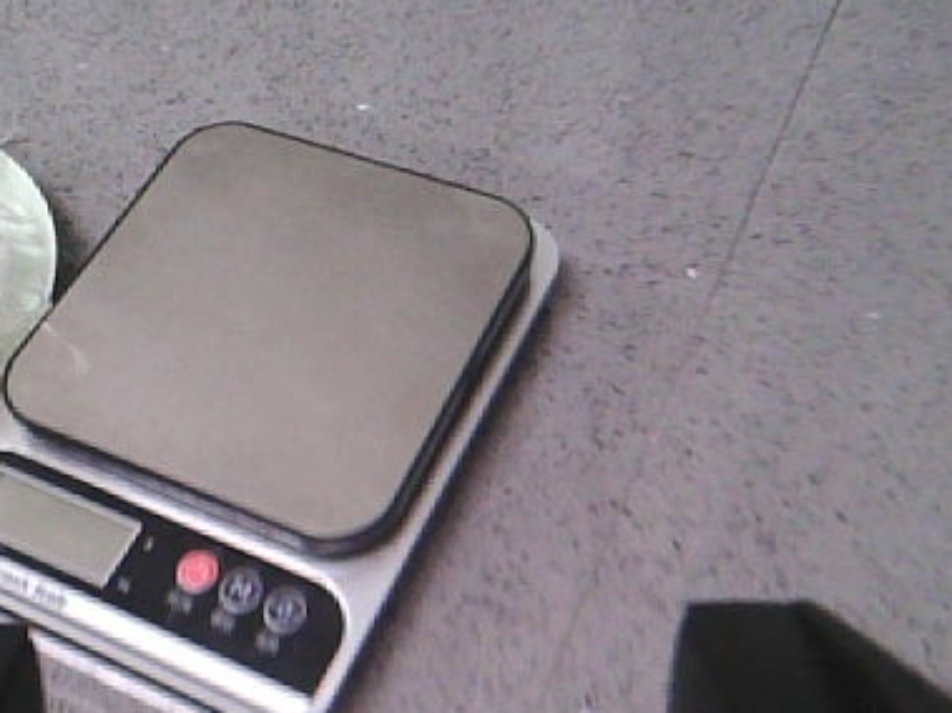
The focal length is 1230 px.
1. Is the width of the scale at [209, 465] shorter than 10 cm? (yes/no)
no
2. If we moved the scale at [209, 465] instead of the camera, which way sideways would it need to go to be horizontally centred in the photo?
right
